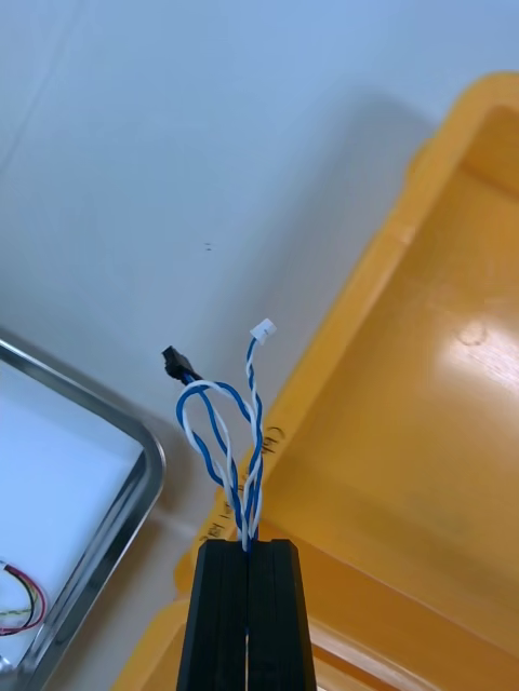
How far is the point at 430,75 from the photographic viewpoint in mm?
257

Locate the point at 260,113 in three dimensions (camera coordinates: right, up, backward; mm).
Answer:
(6, 144, -264)

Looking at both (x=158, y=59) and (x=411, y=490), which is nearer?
(x=158, y=59)

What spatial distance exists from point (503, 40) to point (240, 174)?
0.17 metres

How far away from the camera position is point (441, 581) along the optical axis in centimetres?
30.2

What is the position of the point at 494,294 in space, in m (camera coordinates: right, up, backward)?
(0.157, 0.033, -0.273)

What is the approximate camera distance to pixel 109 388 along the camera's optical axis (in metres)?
0.29

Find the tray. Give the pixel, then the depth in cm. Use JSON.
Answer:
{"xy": [134, 476], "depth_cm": 29.2}

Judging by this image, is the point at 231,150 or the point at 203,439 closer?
the point at 231,150

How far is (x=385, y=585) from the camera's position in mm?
304

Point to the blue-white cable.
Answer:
[216,427]

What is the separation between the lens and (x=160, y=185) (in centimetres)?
27.2

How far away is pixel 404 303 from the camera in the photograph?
0.28 meters

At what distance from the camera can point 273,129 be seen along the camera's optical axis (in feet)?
0.87

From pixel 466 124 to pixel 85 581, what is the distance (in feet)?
1.15

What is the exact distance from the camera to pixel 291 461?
0.966 ft

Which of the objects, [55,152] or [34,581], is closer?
[55,152]

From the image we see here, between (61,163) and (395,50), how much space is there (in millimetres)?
219

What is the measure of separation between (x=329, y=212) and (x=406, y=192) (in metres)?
0.07
